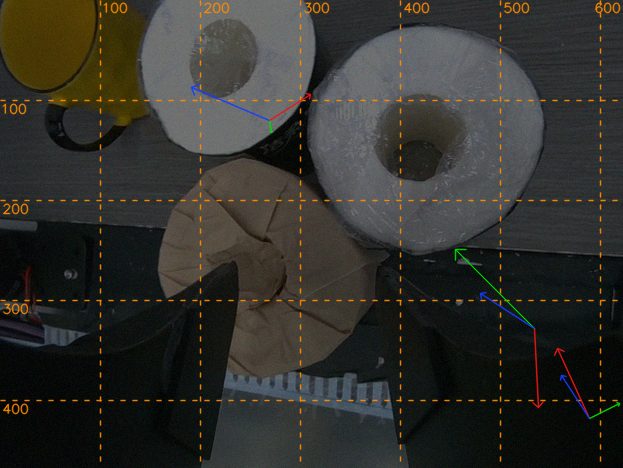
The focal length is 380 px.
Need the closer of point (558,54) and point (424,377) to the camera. point (424,377)
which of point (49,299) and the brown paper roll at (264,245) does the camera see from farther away point (49,299)
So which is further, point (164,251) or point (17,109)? point (17,109)
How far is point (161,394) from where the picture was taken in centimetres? around 7.8 cm
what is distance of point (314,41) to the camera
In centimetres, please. around 18.2 cm
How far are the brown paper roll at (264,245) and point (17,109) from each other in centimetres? around 35.2 cm
